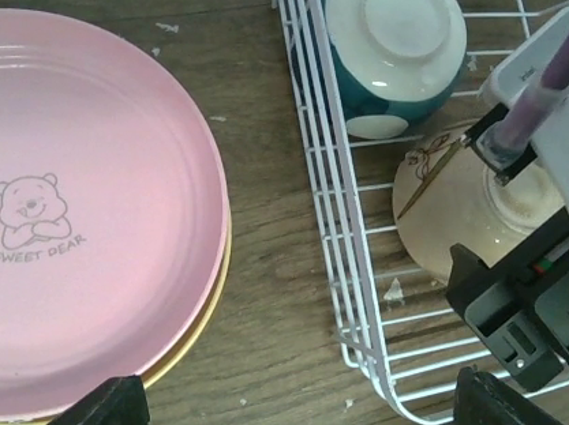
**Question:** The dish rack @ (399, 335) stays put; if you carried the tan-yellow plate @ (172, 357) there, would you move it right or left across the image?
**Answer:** Right.

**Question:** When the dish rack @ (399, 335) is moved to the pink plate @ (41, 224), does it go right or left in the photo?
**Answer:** Left.

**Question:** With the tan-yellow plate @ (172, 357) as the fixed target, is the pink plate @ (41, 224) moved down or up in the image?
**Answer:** Down.

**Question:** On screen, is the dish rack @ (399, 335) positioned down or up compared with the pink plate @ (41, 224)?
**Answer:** Down.

